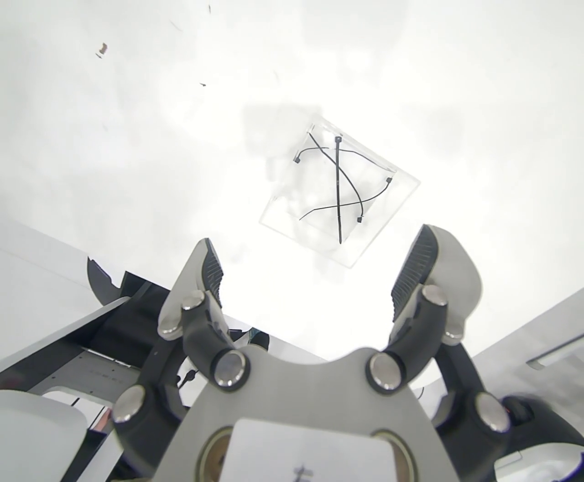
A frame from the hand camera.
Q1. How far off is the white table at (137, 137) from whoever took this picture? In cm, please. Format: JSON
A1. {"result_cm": 18.3}

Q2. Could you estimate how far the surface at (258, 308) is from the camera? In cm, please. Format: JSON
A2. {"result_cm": 26.6}

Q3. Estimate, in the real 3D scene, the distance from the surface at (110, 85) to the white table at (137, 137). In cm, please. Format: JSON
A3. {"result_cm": 4.0}

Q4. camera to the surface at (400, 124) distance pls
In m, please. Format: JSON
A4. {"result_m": 0.170}

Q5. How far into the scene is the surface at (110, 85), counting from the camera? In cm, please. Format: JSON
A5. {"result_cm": 16.7}

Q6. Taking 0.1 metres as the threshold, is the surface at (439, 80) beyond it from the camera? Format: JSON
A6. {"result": true}

